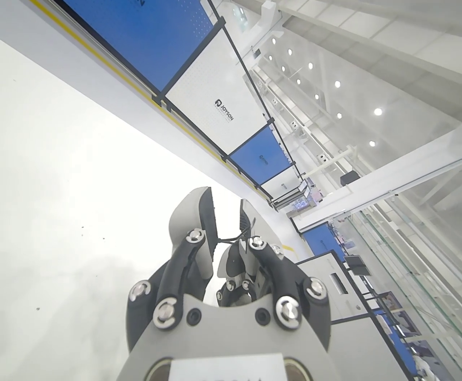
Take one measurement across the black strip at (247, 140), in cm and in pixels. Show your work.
Actual span ≈ 87.5 cm
Opposite edges: (230, 155), (273, 119)
Span in the image = sqrt((273 - 230)^2 + (155 - 119)^2) = 56 px
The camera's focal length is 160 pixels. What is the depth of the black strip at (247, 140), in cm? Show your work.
Depth = focal length * actual span / span in the image = 160 * 87.5 / 56 = 250.0 cm
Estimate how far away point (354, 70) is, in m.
3.904
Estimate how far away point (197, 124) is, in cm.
230.4
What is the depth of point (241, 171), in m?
3.165
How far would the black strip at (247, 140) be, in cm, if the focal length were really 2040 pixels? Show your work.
Depth = focal length * actual span / span in the image = 2040 * 87.5 / 56 = 3187.5 cm
